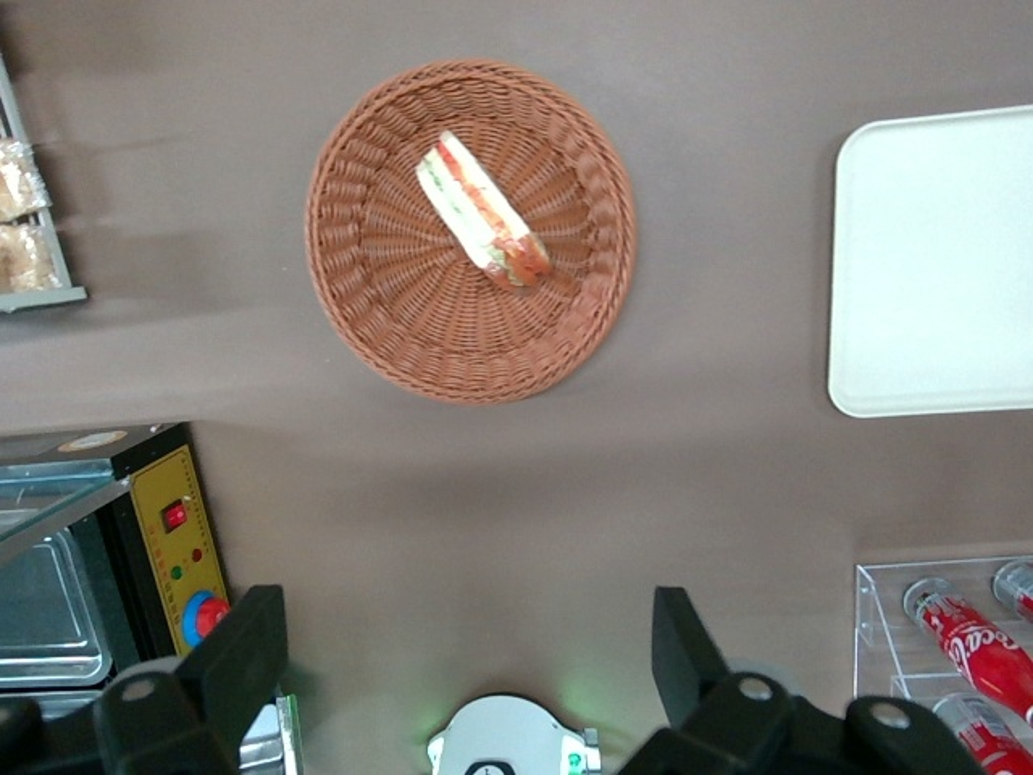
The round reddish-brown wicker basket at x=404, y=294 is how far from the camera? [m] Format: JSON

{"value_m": 0.61}

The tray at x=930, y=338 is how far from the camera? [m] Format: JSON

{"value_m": 0.58}

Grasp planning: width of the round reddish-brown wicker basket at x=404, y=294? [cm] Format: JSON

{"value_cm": 29}

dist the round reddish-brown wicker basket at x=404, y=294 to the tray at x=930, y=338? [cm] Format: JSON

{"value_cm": 50}

